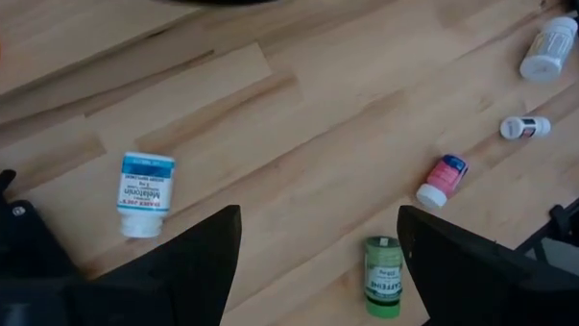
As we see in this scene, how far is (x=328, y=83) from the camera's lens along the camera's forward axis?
40.3cm

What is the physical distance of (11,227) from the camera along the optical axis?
0.29 meters

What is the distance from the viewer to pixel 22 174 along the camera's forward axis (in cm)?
31.3

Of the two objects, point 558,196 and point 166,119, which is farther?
point 558,196

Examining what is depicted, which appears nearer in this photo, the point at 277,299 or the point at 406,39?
the point at 277,299

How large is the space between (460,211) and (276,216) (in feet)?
0.97

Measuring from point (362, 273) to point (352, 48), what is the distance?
308 mm

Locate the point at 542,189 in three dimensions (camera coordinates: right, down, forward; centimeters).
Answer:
(44.1, 4.7, 52.8)

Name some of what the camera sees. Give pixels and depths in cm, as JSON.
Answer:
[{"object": "blue-labelled bottle", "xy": [147, 191], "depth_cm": 31.0}]

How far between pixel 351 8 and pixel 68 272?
1.458 ft

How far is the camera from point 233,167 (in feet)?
1.23

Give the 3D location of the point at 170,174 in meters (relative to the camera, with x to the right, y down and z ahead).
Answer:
(-0.122, 0.012, 0.320)

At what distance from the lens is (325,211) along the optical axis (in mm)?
411

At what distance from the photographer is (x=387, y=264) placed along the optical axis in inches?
15.31

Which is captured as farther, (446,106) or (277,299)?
(446,106)

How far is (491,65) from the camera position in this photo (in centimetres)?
48.1

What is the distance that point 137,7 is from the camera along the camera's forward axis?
0.966 ft

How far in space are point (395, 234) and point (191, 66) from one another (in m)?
0.35
